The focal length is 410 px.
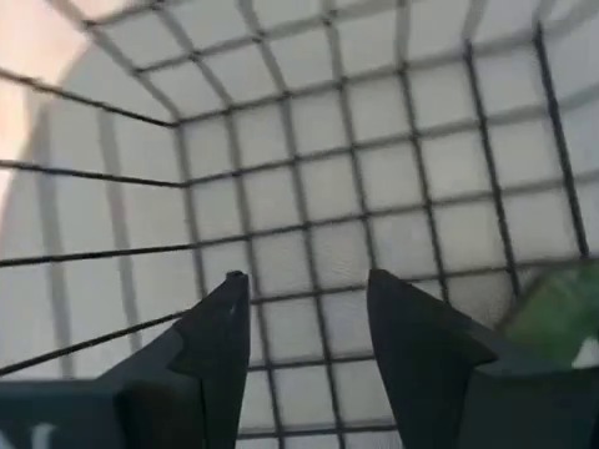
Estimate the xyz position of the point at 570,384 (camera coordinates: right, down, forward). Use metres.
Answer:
(0.030, 0.018, 0.047)

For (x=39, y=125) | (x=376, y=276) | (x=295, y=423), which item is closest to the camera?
(x=376, y=276)

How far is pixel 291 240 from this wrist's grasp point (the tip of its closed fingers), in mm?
64

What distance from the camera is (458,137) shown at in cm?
16.2

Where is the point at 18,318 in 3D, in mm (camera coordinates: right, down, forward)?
(-143, 48, 194)

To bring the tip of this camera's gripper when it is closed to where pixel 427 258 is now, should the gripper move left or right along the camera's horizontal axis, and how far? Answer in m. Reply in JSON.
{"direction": "right", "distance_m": 0.047}

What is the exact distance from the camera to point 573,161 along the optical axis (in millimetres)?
155

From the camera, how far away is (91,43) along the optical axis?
192 millimetres

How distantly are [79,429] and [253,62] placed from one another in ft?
0.554

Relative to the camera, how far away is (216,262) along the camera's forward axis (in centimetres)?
17.8

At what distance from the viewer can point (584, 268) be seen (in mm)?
146

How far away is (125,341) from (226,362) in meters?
0.137

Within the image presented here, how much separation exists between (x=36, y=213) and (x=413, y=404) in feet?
0.641

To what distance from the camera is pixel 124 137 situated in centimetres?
18.6

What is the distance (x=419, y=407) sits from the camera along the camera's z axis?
3.16 inches

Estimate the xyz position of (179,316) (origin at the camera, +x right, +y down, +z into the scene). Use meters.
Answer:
(-0.052, 0.040, 0.172)

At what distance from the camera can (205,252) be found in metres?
0.179

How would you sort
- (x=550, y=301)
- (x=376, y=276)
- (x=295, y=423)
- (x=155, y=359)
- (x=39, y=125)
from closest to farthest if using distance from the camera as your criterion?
(x=155, y=359), (x=376, y=276), (x=550, y=301), (x=295, y=423), (x=39, y=125)

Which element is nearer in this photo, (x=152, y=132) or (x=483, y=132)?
(x=483, y=132)

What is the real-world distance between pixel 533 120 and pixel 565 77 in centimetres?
1.8

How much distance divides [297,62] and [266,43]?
1.7 centimetres

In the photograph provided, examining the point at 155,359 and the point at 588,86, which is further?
the point at 588,86

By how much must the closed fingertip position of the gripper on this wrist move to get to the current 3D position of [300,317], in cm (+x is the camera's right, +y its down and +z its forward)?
(-0.3, 2.1, 6.1)

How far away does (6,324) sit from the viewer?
19.5 centimetres

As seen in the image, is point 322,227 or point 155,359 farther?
point 322,227

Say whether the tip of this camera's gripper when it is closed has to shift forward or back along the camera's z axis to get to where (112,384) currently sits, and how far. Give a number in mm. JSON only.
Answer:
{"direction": "back", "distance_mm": 76}

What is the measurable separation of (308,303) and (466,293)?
6.1 cm
